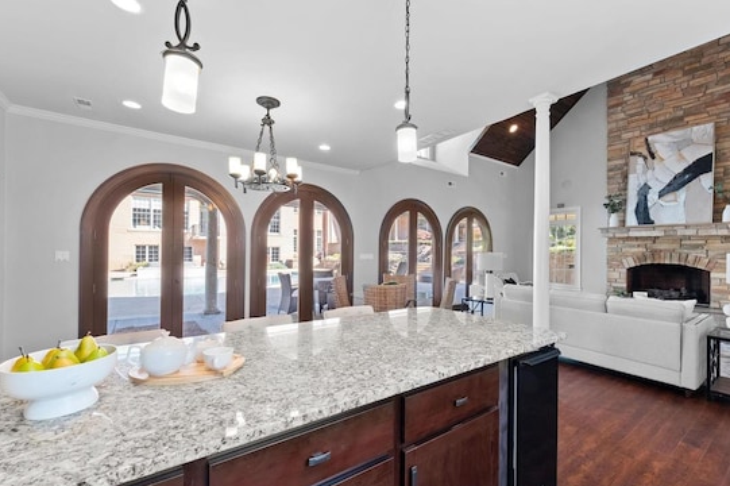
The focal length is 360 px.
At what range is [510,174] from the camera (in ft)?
30.2

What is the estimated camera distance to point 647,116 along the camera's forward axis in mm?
7032

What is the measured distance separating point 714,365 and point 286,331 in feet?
13.4

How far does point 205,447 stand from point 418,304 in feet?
21.4

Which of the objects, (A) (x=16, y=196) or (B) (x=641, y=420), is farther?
(A) (x=16, y=196)

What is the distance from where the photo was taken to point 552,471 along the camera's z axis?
1.85 meters

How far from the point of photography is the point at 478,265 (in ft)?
20.7

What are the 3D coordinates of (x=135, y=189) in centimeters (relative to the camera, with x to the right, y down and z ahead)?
(-266, -61, 432)

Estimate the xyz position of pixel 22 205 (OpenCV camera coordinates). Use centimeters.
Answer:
(-341, -36, 374)

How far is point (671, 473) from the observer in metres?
2.14

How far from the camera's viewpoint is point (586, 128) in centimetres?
802

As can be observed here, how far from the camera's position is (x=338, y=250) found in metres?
6.11

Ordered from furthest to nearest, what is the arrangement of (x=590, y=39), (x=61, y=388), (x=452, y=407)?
(x=590, y=39) > (x=452, y=407) > (x=61, y=388)

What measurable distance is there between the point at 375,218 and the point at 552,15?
4576 mm

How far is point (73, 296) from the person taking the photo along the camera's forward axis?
156 inches

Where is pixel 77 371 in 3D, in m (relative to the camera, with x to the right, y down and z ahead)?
(-0.73, 0.33, 0.94)

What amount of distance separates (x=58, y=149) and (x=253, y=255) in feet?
7.67

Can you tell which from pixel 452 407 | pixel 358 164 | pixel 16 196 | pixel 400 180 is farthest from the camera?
pixel 400 180

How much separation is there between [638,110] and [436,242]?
187 inches

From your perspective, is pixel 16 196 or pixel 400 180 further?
pixel 400 180

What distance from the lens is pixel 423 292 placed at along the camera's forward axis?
23.9ft

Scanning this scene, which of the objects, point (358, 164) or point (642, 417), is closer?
point (642, 417)

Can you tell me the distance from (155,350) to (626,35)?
3035 mm
